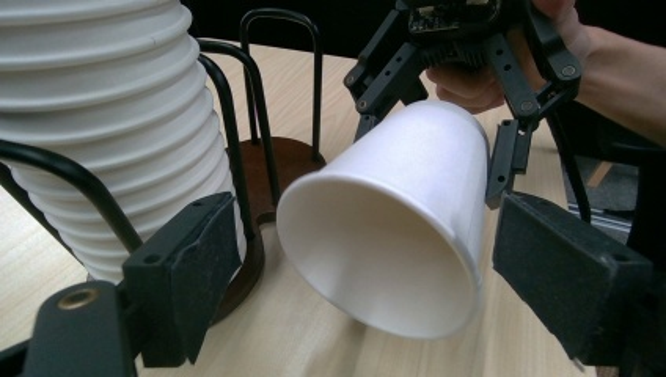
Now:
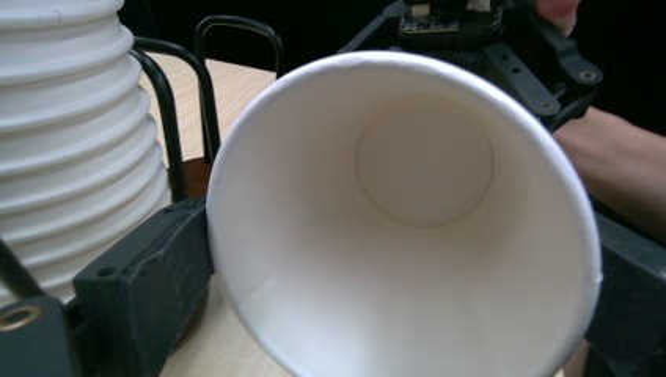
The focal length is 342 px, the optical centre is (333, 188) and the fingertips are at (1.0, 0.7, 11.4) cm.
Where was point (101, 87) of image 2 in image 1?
[178, 93]
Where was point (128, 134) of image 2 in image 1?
[198, 129]
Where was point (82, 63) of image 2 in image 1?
[165, 76]
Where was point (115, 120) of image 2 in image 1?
[188, 119]
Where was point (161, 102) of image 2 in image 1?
[220, 97]
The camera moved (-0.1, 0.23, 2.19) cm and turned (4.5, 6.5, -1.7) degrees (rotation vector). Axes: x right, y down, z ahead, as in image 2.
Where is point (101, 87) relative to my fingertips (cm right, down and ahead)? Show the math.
Match in image 1: (178, 93)
Lens distortion: small
Corrected for the turn = (178, 93) rotated by (-4.5, -6.5, 1.7) degrees = (135, 111)
Parallax in x = 135 - 101 = 34 px
Pixels from centre = 135 - 333 = -198 px
Depth = (focal length * move right - pixels from centre * move ahead) / parallax = (342 * (-0.1) - (-198) * 2.19) / 34 = (-34.2 - (-433.62)) / 34 = 399.42 / 34 = 11.7 cm
Right of the camera = (x - centre x) * depth / focal length = (101 - 333) * 11.7 / 342 = -7.9 cm
Down from the camera = (y - centre y) * depth / focal length = (87 - 188) * 11.7 / 342 = -3.5 cm
Offset = (right, down, depth) - fingertips = (-7.9, -3.5, 11.7) - (1.0, 0.7, 11.4) = (-8.9, -4.2, 0.3) cm
Between the fingers? no
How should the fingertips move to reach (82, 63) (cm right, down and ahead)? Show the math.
Match in image 1: (165, 76)
Lens distortion: small
Corrected for the turn = (165, 76) rotated by (-4.5, -6.5, 1.7) degrees = (122, 93)
Parallax in x = 122 - 82 = 40 px
Pixels from centre = 122 - 333 = -211 px
Depth = (focal length * move right - pixels from centre * move ahead) / parallax = (342 * (-0.1) - (-211) * 2.19) / 40 = (-34.2 - (-462.09)) / 40 = 427.89 / 40 = 10.7 cm
Right of the camera = (x - centre x) * depth / focal length = (82 - 333) * 10.7 / 342 = -7.9 cm
Down from the camera = (y - centre y) * depth / focal length = (63 - 188) * 10.7 / 342 = -3.9 cm
Offset = (right, down, depth) - fingertips = (-7.9, -3.9, 10.7) - (1.0, 0.7, 11.4) = (-8.9, -4.6, -0.7) cm
Between the fingers? no
